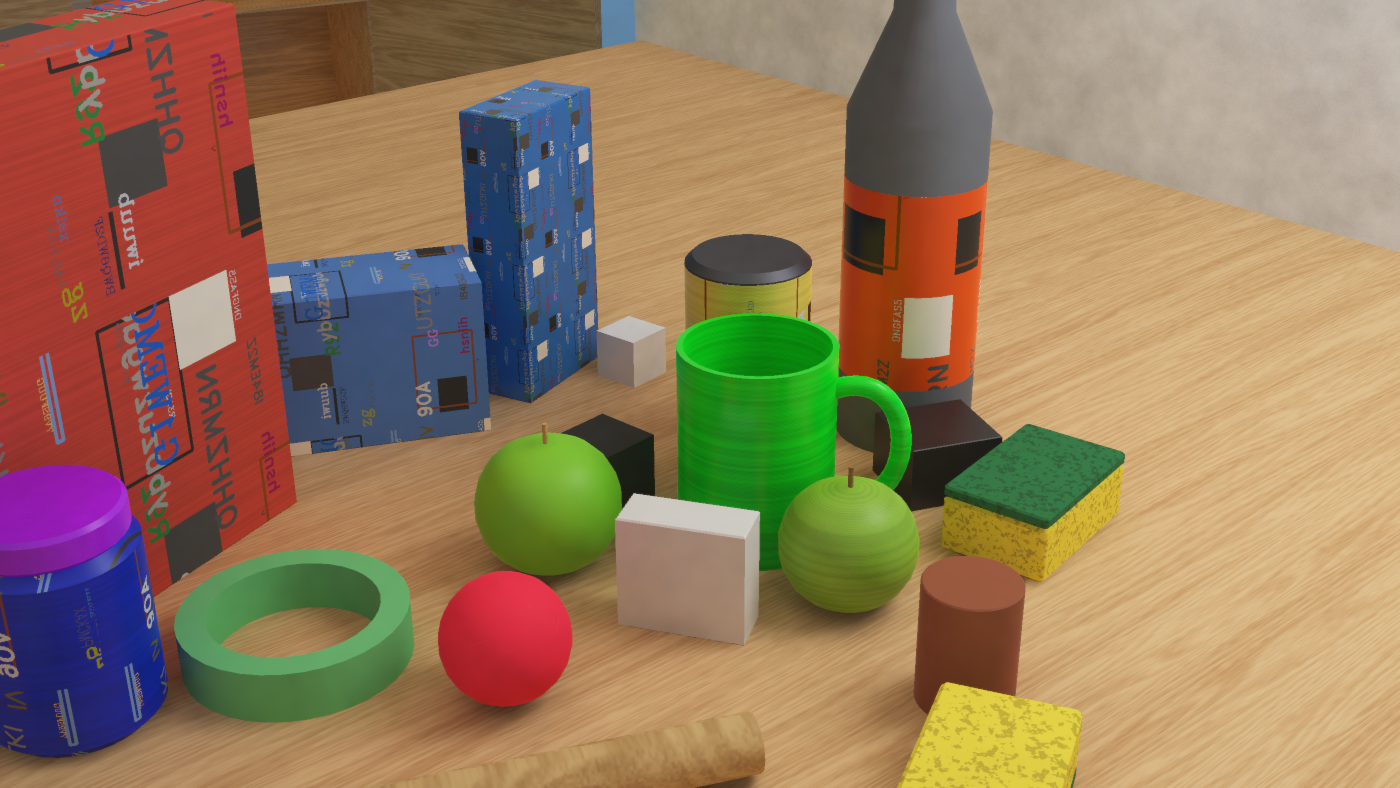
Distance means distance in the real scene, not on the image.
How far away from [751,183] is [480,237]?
0.443 meters

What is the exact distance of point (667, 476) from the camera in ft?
2.908

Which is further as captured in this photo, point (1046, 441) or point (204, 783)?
point (1046, 441)

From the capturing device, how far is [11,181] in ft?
2.160

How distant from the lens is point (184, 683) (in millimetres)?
715

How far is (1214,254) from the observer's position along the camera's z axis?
46.75 inches

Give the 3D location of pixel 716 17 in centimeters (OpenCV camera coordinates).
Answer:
(1.7, -38.6, 168.6)

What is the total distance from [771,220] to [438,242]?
0.829ft

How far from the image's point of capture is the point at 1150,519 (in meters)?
0.842

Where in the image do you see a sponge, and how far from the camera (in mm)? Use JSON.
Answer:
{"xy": [1032, 500], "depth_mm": 787}

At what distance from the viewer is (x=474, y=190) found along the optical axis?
927 millimetres

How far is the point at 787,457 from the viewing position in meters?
0.774

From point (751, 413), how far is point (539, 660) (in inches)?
6.33

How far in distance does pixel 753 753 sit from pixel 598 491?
6.78 inches

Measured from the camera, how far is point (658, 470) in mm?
893

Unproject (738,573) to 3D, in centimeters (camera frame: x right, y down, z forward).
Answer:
(1.7, 7.9, 72.5)

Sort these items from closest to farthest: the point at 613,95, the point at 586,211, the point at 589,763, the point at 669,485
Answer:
1. the point at 589,763
2. the point at 669,485
3. the point at 586,211
4. the point at 613,95

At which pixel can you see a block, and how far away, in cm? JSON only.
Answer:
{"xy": [631, 351], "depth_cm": 97.8}

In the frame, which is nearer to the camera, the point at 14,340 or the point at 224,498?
the point at 14,340
